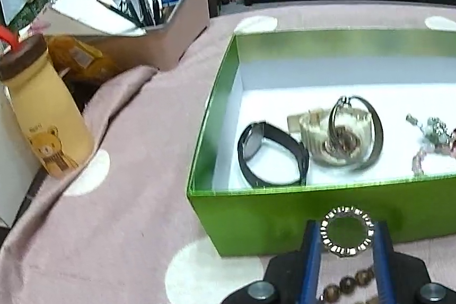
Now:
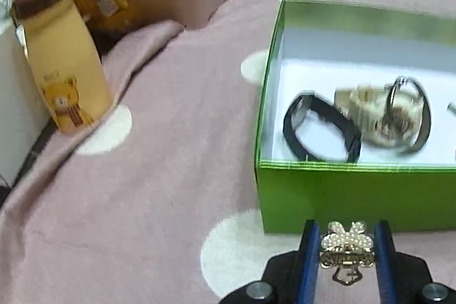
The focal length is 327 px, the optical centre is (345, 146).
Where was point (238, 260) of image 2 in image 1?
[197, 281]
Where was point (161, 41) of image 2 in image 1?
[136, 85]
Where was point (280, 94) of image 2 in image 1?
[240, 125]
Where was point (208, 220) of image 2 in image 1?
[172, 247]
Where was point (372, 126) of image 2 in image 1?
[319, 146]
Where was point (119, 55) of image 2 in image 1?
[98, 103]
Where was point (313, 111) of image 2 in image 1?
[268, 138]
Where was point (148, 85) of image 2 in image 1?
[124, 128]
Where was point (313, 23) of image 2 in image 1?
[266, 53]
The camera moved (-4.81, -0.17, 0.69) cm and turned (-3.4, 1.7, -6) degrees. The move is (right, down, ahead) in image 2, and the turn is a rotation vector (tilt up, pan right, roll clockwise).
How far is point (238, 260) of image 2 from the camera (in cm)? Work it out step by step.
Same point in image 1: (197, 281)
Lens distortion: too large to triangulate
Depth ≈ 18.8 cm
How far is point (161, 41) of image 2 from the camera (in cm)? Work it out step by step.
Same point in image 1: (136, 85)
Lens distortion: too large to triangulate
Depth ≈ 31.9 cm
